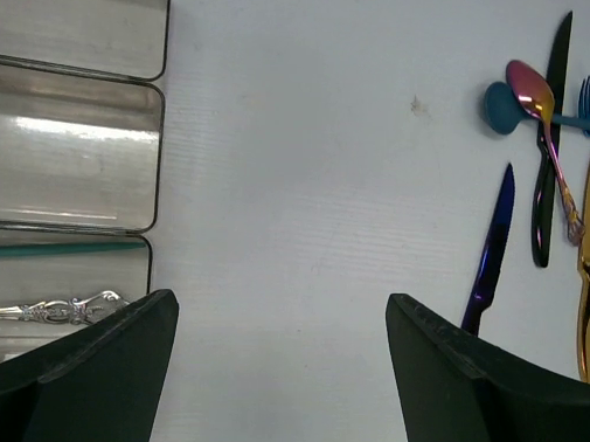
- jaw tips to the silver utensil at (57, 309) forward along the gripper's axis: 66 mm
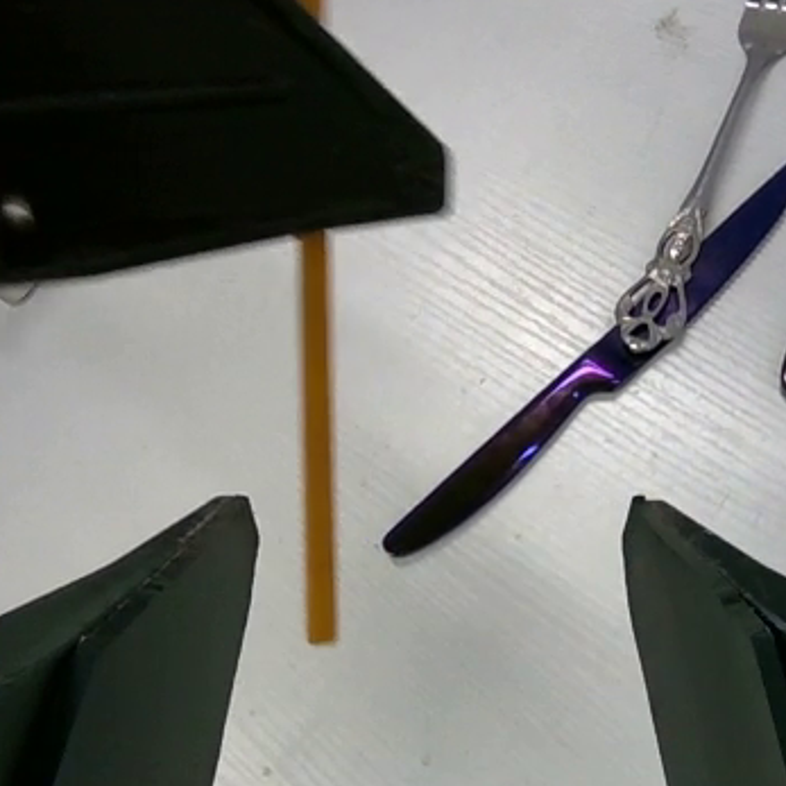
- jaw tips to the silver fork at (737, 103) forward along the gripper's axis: 228 mm
